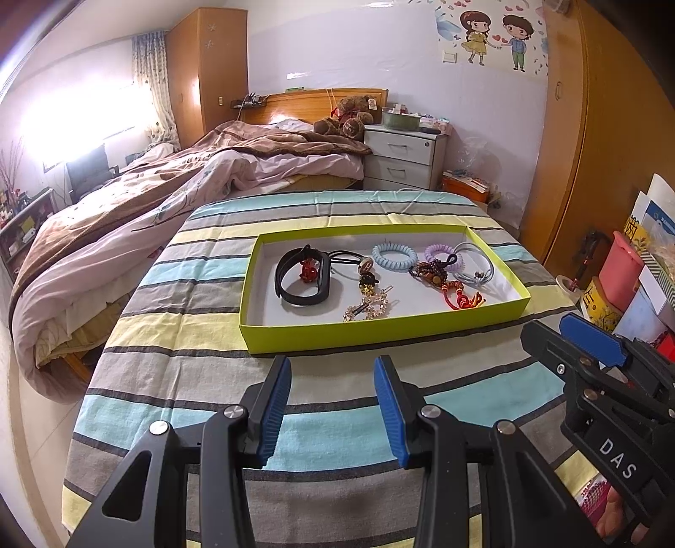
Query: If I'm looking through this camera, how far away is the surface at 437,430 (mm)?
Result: Approx. 68 mm
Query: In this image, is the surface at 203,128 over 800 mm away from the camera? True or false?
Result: True
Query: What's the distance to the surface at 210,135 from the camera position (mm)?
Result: Approx. 1742 mm
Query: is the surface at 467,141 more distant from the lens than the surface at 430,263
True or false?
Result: True
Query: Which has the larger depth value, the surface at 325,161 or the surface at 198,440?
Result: The surface at 325,161
